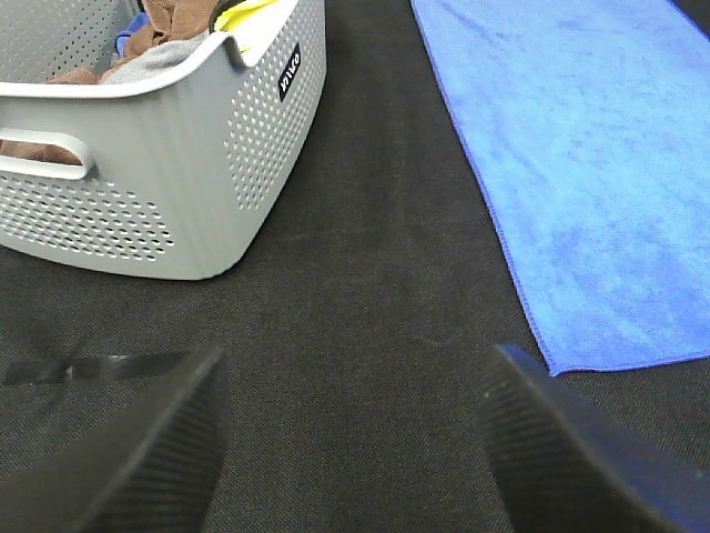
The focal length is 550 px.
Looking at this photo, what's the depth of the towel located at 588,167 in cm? ~51.8 centimeters
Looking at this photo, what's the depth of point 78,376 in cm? ~38.8 centimeters
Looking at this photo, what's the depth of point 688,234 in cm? ~46.4 centimeters
